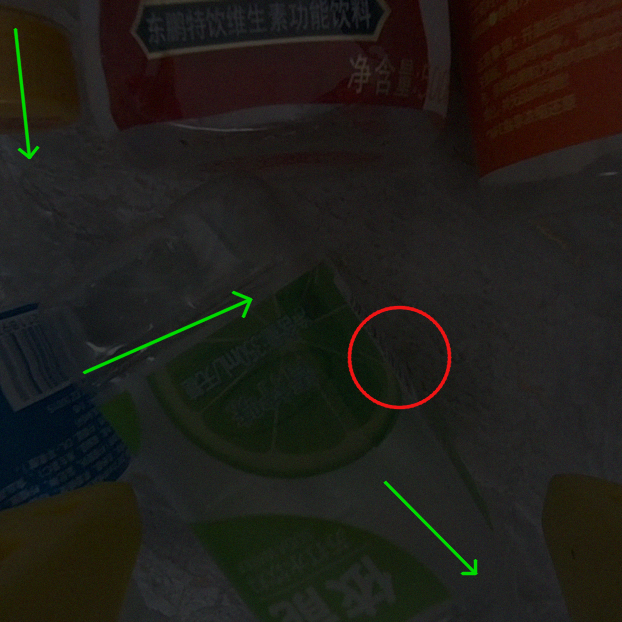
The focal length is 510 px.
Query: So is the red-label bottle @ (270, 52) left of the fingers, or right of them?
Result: left
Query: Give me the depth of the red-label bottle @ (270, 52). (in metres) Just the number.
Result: 0.074
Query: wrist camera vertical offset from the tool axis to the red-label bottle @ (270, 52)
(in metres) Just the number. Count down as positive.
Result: -0.075
